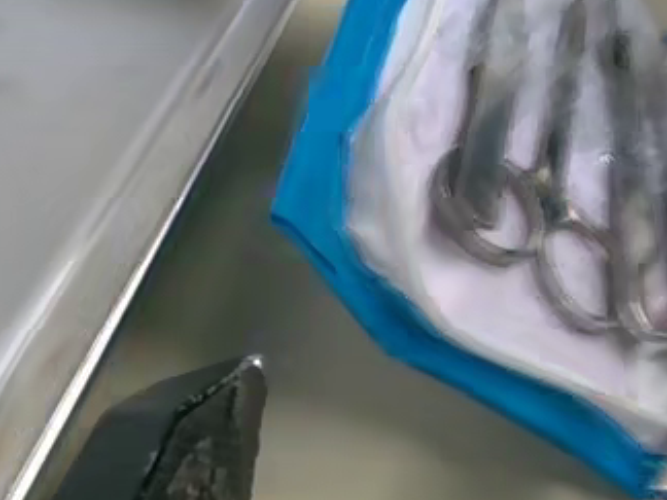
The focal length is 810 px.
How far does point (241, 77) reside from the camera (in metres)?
0.19

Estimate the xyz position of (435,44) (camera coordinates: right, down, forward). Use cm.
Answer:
(1.9, -3.8, 15.0)

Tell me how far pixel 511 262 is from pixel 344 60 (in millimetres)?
43

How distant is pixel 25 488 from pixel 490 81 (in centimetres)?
10.7

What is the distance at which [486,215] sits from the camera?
0.14 m

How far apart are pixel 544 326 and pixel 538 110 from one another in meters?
0.05

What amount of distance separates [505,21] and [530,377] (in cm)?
8.5

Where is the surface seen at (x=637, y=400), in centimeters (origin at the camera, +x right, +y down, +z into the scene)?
(5.3, 2.6, 13.4)

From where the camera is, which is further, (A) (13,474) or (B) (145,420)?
(A) (13,474)

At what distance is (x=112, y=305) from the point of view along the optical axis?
13.5cm

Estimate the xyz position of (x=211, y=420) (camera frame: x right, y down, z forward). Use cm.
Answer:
(-1.2, 1.7, 8.2)

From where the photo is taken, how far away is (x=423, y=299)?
0.380ft

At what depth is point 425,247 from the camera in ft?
0.40

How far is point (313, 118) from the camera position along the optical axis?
12.6 centimetres

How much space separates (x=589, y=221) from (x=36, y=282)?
0.362ft

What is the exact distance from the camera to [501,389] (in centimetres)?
12.3

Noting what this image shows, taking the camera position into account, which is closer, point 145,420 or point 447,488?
point 145,420

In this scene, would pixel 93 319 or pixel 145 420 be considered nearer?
pixel 145 420

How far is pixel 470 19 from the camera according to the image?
16.4 cm

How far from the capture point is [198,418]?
0.08 meters
